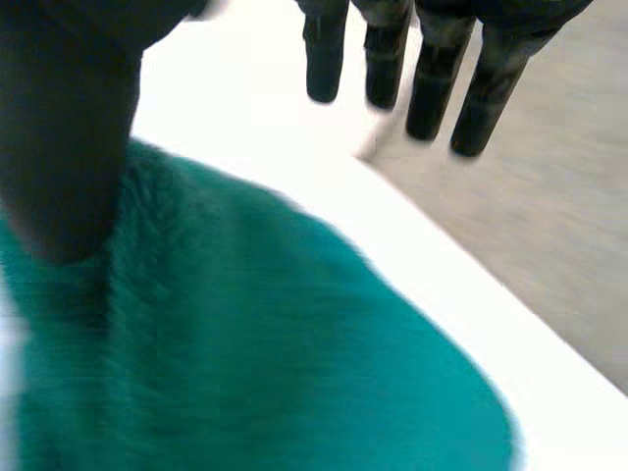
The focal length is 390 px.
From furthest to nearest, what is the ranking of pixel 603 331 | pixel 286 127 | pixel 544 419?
pixel 286 127
pixel 603 331
pixel 544 419

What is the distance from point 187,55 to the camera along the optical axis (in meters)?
0.59

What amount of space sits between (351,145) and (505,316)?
47.8cm

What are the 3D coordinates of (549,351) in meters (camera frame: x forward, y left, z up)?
(0.464, -0.289, -0.145)

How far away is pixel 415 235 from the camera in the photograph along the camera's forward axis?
557mm

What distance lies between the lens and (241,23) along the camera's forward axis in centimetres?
59.1

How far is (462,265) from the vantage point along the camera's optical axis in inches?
22.58

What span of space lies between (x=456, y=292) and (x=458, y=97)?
0.47 meters

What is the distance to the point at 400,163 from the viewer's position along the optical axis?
835 mm

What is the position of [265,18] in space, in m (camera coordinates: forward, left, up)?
(0.601, 0.071, 0.335)

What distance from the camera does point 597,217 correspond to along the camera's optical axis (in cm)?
55.2

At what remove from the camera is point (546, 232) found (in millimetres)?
599

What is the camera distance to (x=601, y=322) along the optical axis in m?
0.53

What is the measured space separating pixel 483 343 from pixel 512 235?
0.33 metres

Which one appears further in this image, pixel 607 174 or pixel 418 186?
pixel 418 186

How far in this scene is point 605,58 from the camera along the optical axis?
0.58 m

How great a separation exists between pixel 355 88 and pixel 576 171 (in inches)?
15.80

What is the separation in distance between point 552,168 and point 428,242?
0.24 m

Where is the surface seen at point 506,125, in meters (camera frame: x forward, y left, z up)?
(0.674, -0.345, 0.188)

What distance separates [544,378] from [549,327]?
222mm

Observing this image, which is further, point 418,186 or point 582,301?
point 418,186

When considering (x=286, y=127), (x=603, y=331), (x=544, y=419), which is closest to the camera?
(x=544, y=419)

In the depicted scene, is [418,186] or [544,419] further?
[418,186]
